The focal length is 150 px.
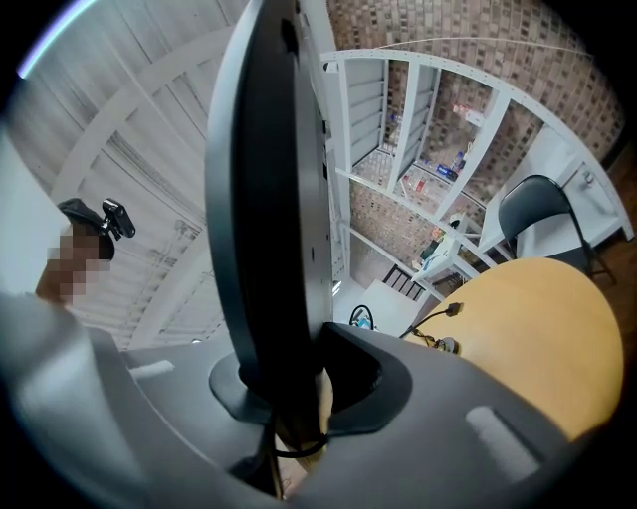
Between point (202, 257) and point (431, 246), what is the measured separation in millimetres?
2575

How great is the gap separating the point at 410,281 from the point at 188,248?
152.58 inches

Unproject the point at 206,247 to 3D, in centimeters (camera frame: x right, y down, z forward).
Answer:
(-125.4, -3.2, 150.2)

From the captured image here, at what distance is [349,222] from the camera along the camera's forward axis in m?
3.393

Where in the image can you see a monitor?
[270,200]

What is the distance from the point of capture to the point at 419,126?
0.834 m

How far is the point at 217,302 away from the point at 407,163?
3.629 metres

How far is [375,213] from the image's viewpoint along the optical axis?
8.061 feet

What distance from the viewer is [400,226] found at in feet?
7.257

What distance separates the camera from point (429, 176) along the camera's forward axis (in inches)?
48.82

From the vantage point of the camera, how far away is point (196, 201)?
4.612 feet

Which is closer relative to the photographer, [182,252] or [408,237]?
[182,252]

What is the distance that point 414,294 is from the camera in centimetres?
280.6

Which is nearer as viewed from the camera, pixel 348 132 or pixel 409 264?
pixel 348 132

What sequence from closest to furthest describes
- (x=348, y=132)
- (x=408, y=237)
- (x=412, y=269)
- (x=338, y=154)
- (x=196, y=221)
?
(x=348, y=132)
(x=196, y=221)
(x=338, y=154)
(x=408, y=237)
(x=412, y=269)

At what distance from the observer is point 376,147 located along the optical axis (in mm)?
1377

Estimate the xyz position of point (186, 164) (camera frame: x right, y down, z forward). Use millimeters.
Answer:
(-1289, -850, 1100)

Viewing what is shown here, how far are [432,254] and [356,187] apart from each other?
1.544 m
